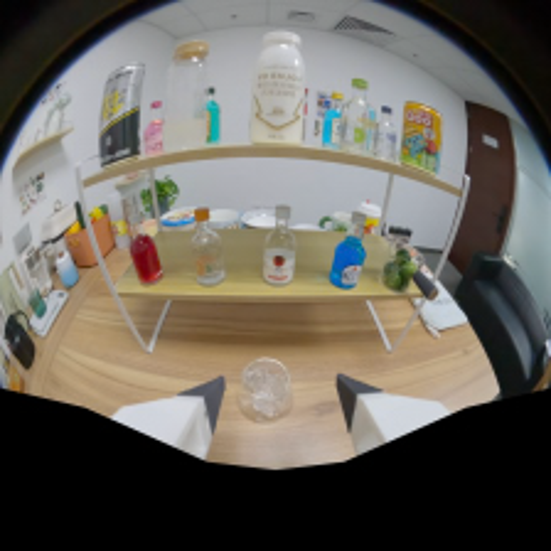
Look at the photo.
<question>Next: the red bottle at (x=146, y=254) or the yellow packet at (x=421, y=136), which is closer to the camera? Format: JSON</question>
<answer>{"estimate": "yellow packet"}</answer>
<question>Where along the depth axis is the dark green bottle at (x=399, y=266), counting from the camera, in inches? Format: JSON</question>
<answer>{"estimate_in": 10.1}</answer>
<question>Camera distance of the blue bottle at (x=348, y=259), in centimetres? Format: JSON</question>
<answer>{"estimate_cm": 25.2}</answer>
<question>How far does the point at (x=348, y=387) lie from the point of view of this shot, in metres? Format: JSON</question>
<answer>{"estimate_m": 0.103}</answer>
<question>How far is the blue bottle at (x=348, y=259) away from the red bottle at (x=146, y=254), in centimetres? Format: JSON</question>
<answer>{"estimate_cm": 25.5}</answer>
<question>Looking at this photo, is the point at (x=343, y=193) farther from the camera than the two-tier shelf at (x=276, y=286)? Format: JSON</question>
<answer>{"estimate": true}</answer>
